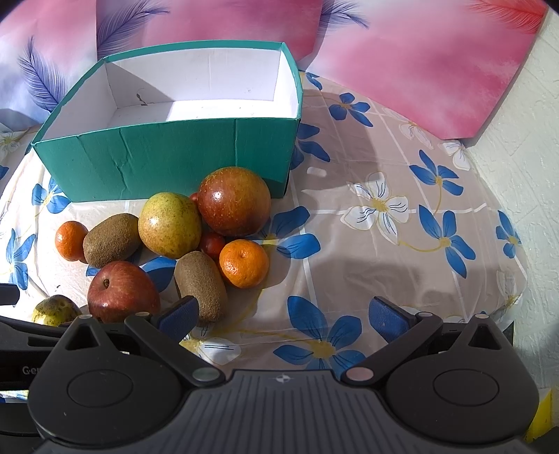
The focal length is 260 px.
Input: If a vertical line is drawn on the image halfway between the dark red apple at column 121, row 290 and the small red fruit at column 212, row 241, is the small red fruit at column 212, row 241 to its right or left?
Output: right
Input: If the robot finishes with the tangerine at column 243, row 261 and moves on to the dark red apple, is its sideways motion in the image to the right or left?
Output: left
